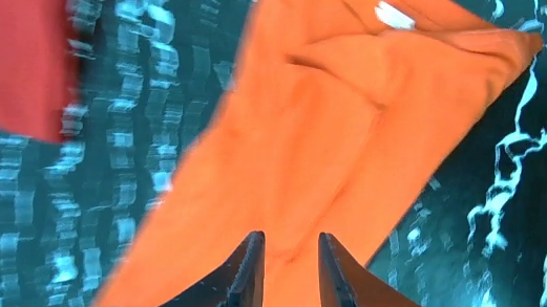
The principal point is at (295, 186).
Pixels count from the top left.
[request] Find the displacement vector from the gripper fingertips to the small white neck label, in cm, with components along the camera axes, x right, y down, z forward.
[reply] (6.9, -14.6, 14.9)
